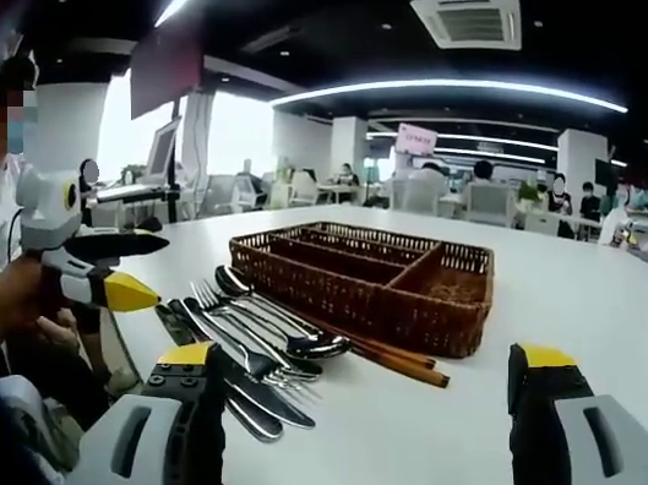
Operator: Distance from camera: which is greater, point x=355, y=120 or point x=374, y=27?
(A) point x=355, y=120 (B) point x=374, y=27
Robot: (A)
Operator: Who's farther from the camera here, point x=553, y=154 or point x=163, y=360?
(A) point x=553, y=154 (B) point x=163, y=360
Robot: (A)
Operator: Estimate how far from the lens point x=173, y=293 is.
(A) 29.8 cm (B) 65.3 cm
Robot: (A)
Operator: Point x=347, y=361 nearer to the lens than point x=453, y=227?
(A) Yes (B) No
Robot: (A)
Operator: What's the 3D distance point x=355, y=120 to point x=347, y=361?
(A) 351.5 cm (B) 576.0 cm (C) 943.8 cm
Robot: (B)
